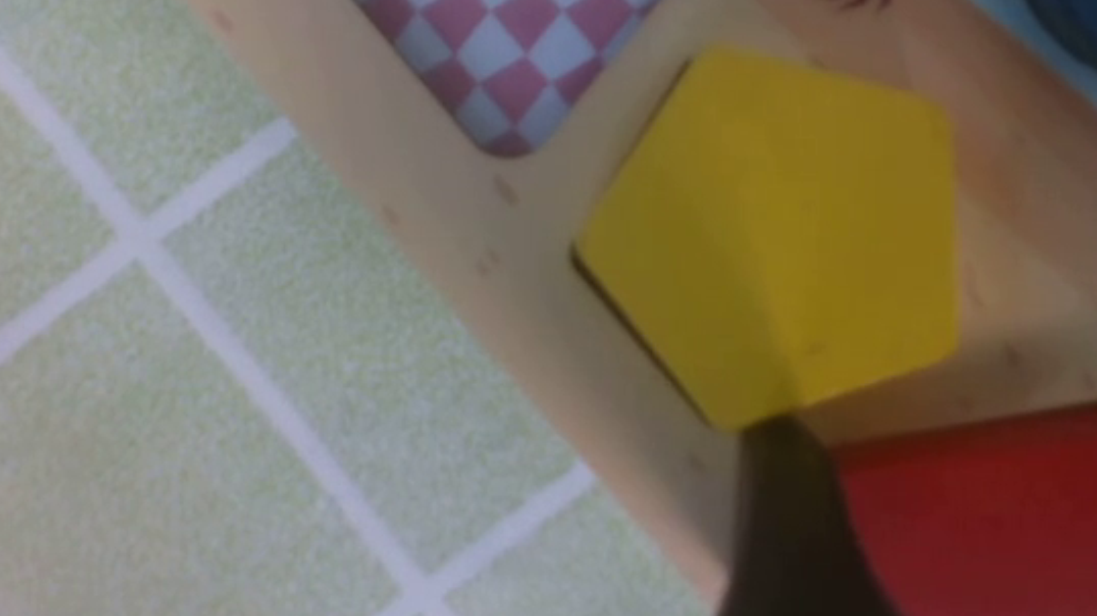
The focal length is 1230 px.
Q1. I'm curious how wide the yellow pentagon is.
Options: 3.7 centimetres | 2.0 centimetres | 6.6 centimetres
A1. 3.7 centimetres

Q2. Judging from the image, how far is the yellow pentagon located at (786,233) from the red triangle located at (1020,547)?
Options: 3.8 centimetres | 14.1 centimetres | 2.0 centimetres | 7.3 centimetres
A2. 3.8 centimetres

